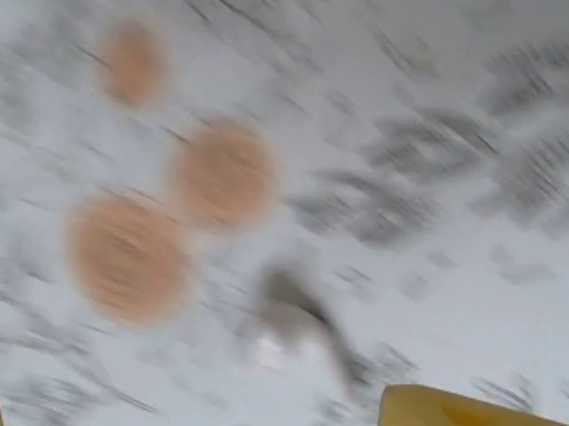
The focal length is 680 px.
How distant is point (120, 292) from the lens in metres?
0.196

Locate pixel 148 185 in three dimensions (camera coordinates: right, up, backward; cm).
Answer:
(-3.7, 0.8, -18.3)

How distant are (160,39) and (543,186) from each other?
96 mm

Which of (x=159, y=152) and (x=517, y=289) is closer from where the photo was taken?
(x=517, y=289)

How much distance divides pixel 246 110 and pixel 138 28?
37 mm

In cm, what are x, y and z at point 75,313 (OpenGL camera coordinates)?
(-6.4, -3.1, -20.4)

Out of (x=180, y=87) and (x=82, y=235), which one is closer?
(x=180, y=87)

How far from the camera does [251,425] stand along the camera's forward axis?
0.626ft

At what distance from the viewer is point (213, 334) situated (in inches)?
7.39

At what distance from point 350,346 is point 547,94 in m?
0.074

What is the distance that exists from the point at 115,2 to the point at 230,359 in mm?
101

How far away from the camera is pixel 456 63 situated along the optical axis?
14.9 cm

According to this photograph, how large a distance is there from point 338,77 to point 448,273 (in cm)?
5.1

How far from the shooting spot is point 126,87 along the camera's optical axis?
0.178 m

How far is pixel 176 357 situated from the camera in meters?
0.194

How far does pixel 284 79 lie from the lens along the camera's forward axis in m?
0.163

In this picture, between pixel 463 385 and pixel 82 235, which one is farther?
pixel 82 235

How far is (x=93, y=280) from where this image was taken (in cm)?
19.8

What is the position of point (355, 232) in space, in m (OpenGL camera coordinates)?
(0.016, -0.004, -0.166)

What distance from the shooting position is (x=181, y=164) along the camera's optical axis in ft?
0.584

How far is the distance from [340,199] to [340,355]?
4.0cm
